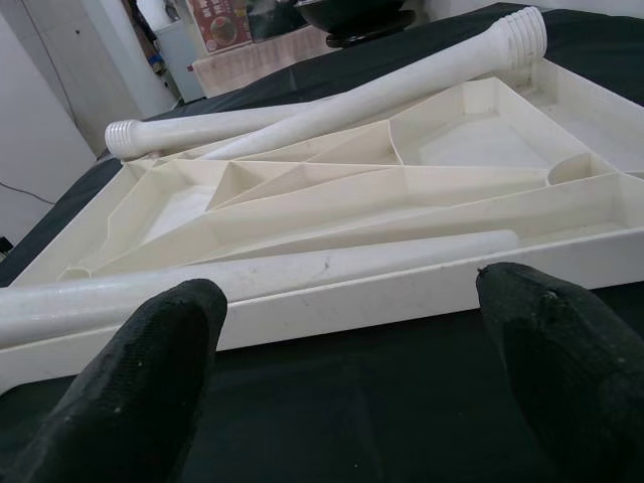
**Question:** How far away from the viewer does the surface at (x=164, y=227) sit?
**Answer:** ~0.394 meters

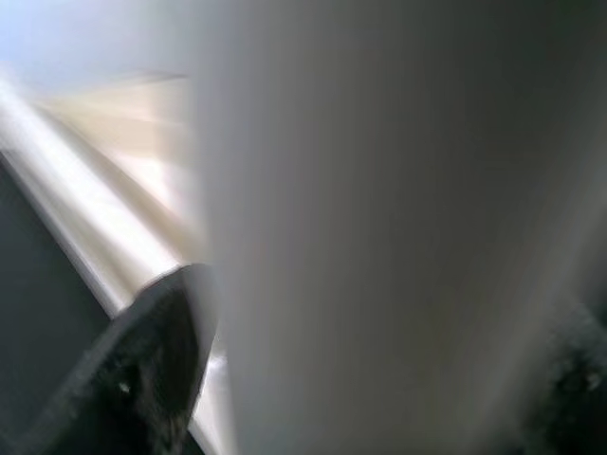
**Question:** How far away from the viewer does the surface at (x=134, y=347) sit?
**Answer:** ~0.067 meters

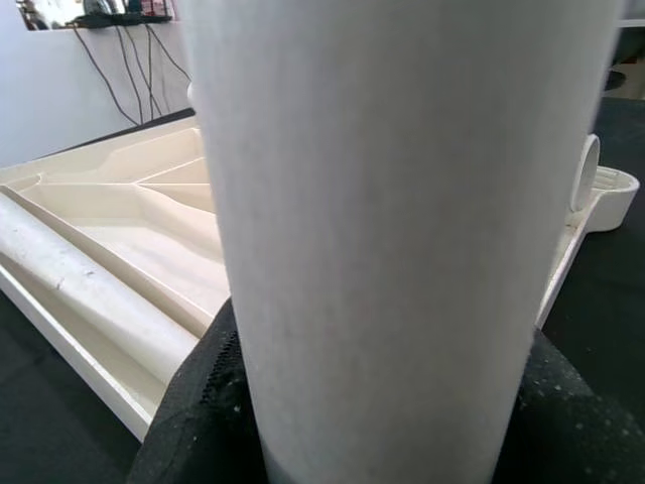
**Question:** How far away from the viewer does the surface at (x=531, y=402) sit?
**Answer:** ~0.062 meters

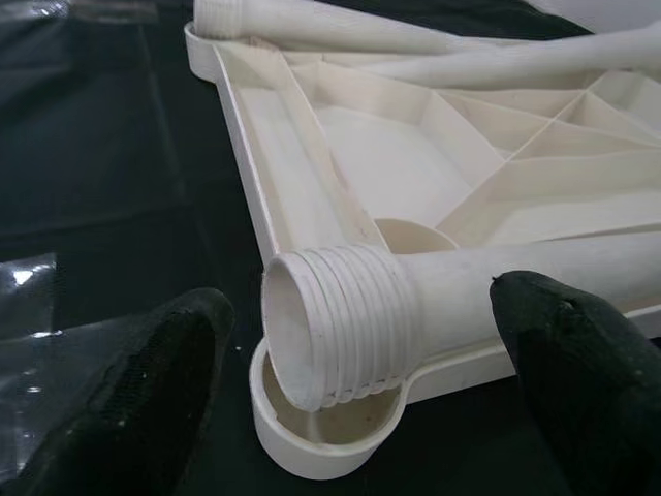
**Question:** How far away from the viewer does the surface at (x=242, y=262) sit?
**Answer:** ~0.244 meters

